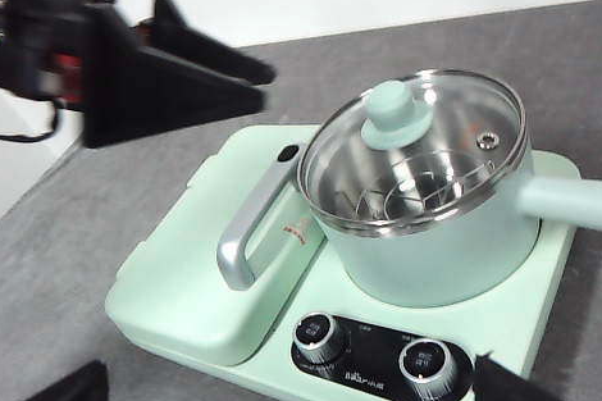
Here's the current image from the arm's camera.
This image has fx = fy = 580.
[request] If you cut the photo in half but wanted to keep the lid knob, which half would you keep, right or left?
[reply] right
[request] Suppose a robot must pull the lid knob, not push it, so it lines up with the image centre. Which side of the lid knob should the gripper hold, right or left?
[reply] left
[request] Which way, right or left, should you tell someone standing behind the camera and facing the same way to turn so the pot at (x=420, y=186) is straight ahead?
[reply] right
